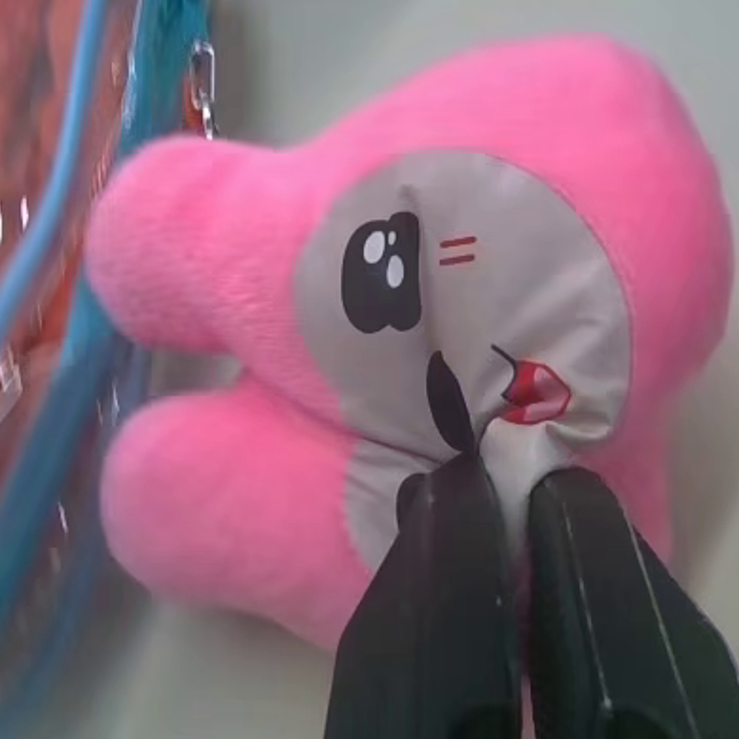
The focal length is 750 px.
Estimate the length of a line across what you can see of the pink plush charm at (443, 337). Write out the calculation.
Real size ~ 9.1 cm
Edge pixels: (128, 425), (731, 258)
Size in the image = sqrt((731 - 128)**2 + (425 - 258)**2) = 626 px
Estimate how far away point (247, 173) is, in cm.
10.6
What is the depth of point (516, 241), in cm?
9.0
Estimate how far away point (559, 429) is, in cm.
9.0
